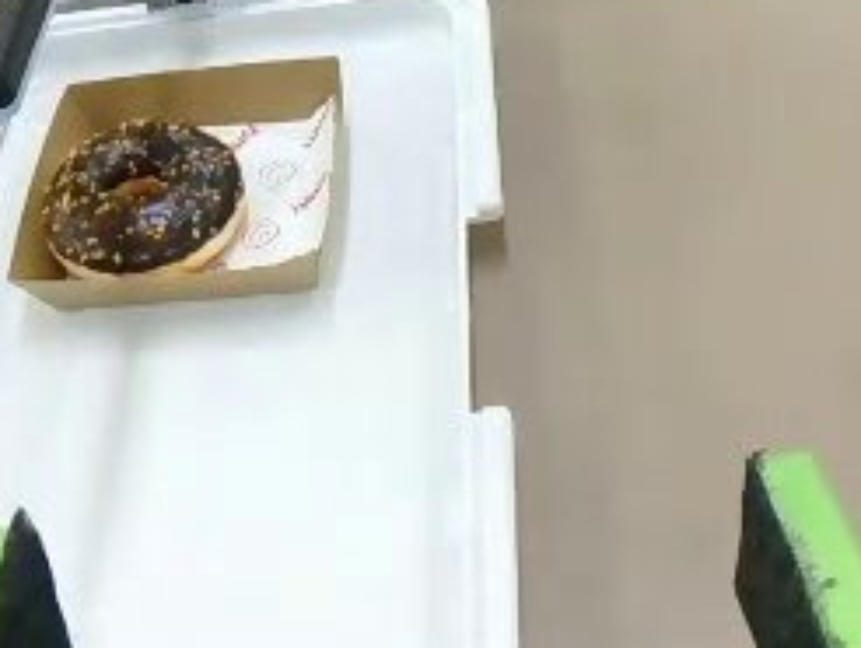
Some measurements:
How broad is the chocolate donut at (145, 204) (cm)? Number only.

9.1

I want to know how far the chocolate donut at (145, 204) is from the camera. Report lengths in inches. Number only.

22.3

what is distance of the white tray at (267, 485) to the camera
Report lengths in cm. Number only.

47.7

